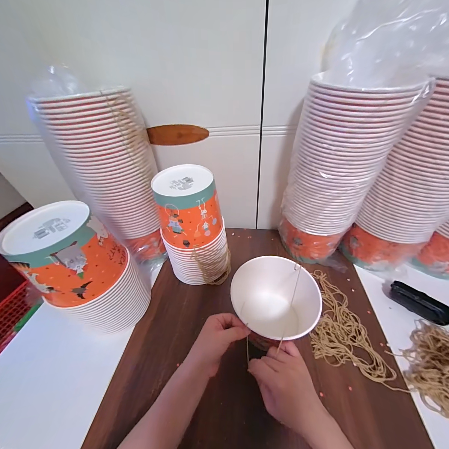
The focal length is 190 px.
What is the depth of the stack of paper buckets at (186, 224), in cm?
49.6
